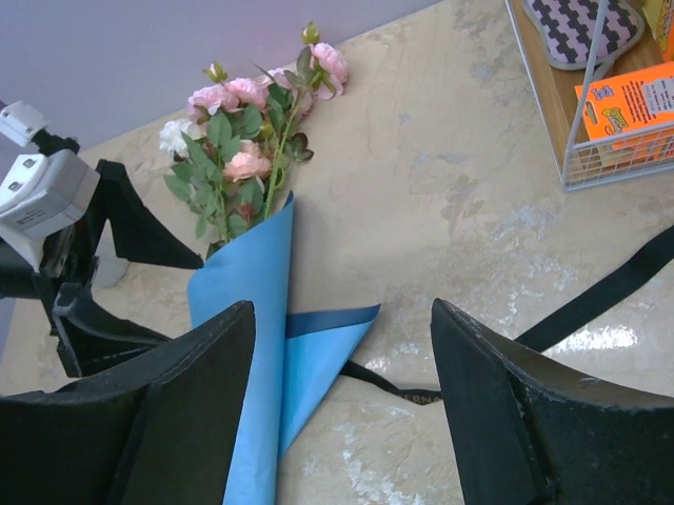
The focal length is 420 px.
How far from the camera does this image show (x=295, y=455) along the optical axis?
45.5cm

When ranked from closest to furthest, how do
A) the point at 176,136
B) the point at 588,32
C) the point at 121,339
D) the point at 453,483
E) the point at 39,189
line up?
the point at 39,189 → the point at 121,339 → the point at 453,483 → the point at 588,32 → the point at 176,136

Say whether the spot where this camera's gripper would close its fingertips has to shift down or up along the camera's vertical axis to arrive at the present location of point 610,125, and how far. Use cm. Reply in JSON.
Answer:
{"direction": "up", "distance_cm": 13.8}

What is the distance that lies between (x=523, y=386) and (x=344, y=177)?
1.625 feet

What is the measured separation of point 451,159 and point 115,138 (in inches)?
26.32

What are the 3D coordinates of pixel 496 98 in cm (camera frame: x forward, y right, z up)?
(49.5, 18.2, 19.3)

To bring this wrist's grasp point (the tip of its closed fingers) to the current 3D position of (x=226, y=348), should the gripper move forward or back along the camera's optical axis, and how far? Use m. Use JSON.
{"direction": "back", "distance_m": 0.035}

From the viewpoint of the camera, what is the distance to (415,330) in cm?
44.5

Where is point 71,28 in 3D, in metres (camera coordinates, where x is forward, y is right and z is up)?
(0.600, -0.402, 0.338)

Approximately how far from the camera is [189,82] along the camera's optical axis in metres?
0.697

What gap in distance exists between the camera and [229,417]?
11.7 centimetres

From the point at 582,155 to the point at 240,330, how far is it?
0.370m

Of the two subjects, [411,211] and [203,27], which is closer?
[411,211]

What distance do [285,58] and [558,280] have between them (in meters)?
0.526

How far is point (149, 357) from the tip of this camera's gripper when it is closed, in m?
0.071

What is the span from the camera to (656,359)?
35.2 cm

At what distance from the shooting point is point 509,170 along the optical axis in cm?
46.0

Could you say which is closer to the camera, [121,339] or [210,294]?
[121,339]

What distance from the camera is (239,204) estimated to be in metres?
0.554

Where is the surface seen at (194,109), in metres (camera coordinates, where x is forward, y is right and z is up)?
(0.579, -0.212, 0.210)

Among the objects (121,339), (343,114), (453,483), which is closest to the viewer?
(121,339)

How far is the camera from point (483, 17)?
541mm

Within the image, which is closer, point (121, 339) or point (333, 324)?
point (121, 339)

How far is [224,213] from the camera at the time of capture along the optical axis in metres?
0.558

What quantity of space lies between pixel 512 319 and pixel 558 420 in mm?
376

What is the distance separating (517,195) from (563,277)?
0.333ft

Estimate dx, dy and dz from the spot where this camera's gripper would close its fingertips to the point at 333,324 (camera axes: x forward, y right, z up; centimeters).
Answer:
(31.7, -1.2, -5.6)
